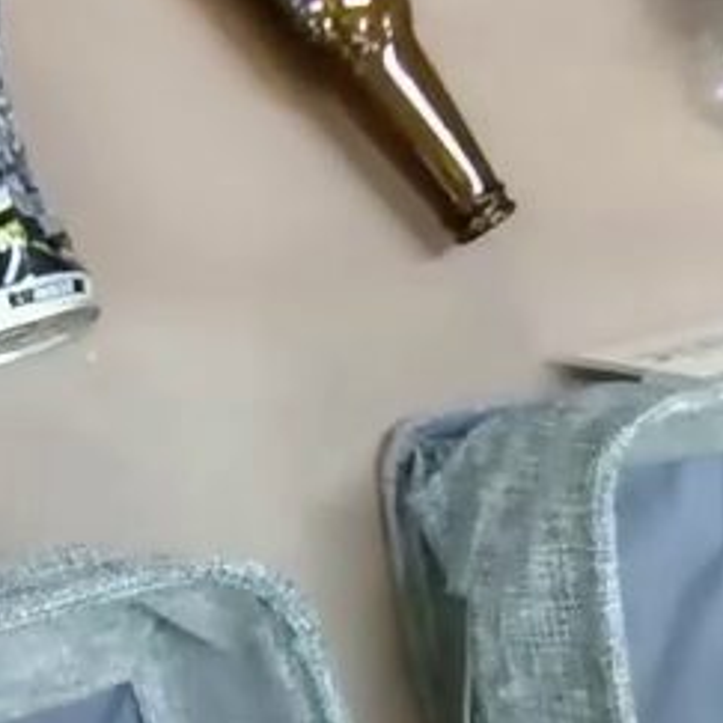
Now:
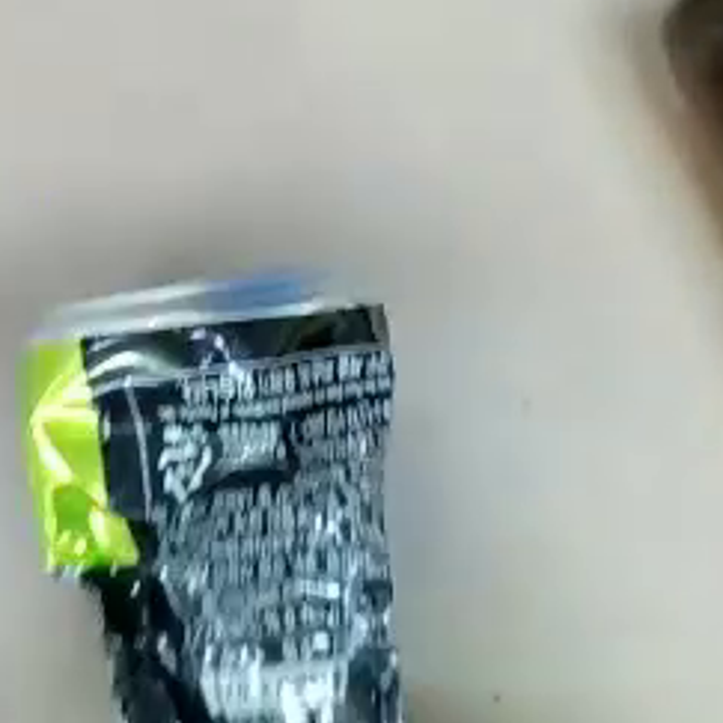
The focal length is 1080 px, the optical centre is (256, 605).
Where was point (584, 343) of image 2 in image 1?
[94, 15]
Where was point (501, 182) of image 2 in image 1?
out of view
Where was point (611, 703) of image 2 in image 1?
[147, 182]
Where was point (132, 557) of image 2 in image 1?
out of view
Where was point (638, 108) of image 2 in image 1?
out of view
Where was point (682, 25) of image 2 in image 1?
out of view
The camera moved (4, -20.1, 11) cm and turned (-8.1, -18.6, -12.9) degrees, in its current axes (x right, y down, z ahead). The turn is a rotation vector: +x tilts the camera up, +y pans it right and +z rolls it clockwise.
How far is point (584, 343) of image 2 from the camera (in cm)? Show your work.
Same point in image 1: (94, 15)
Lens distortion: too large to triangulate
Estimated depth ~ 19.2 cm
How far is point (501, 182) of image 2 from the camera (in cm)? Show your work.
Same point in image 1: out of view, so can't triangulate
Estimated depth ~ 18.7 cm
